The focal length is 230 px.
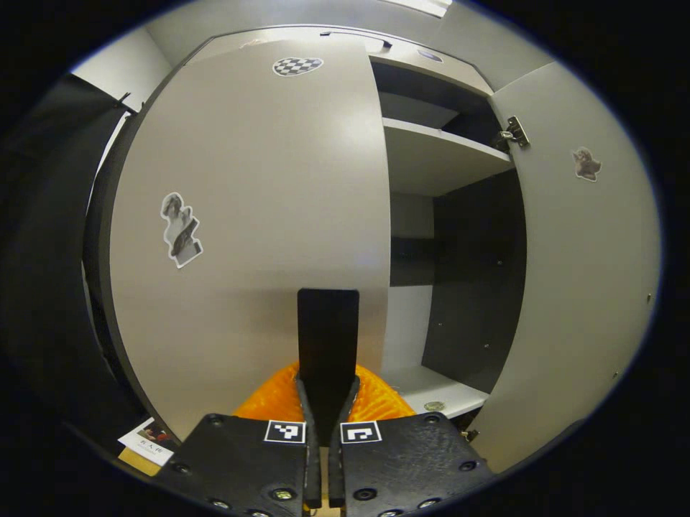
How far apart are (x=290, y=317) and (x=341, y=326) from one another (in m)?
0.043

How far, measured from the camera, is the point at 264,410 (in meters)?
0.078

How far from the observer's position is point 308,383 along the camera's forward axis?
0.105 meters

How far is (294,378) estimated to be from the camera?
110 millimetres

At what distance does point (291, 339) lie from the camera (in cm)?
14.0

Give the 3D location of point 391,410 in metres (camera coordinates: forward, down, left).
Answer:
(0.082, 0.078, -0.023)

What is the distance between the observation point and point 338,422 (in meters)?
0.071

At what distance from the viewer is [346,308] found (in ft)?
0.369

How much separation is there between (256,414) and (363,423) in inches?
1.87

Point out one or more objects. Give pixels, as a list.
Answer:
- printed card (147, 438)

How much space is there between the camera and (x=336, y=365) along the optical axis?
0.362 feet

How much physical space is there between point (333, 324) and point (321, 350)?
18mm

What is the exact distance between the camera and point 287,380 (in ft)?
0.360

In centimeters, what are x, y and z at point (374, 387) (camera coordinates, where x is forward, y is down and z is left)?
(10.4, 7.7, -1.7)
